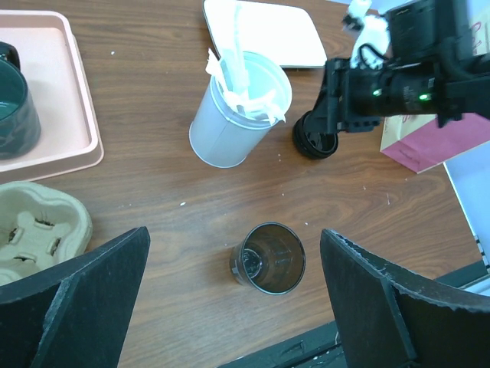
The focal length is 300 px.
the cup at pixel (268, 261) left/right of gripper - right
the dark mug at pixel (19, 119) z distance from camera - 0.318 m
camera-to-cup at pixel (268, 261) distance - 0.448 m
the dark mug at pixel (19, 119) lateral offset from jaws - left by 0.239 m
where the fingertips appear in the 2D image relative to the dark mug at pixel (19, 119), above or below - below
